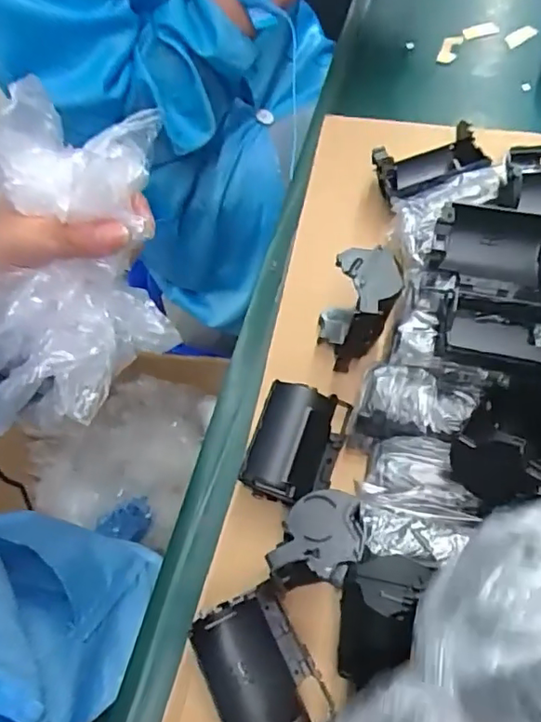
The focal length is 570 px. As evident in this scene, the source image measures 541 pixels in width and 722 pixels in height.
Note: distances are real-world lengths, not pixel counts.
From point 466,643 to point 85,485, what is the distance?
0.933 m

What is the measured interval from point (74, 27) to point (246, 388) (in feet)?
1.125

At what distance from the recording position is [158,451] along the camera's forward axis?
1006 mm

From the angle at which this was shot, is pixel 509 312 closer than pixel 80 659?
Yes

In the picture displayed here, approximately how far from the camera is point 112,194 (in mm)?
273

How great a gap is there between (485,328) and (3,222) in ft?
0.872

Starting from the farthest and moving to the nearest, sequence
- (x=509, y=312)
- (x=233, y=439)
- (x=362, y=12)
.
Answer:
(x=362, y=12)
(x=233, y=439)
(x=509, y=312)

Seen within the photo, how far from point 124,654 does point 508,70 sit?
1.895 ft

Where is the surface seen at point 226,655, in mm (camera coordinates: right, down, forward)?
(-24, 159, 308)

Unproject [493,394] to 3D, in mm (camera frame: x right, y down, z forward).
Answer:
(124, 18, 318)

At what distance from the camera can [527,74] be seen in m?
0.482

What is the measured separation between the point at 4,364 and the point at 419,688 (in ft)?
0.847

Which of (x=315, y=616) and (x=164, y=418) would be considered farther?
(x=164, y=418)

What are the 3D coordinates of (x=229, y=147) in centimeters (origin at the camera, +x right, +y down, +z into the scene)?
(-4.7, -24.2, 64.8)

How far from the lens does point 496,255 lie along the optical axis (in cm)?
34.4

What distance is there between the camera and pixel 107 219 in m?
0.277

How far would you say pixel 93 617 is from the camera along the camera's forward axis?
43.3 centimetres

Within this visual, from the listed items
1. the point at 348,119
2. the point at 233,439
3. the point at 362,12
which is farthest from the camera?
the point at 362,12

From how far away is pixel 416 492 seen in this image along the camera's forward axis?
29.9cm

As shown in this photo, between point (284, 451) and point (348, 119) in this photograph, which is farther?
point (348, 119)

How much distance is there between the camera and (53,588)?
0.404 metres

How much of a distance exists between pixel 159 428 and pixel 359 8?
2.346 ft

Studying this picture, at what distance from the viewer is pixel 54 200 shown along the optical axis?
26.5 cm
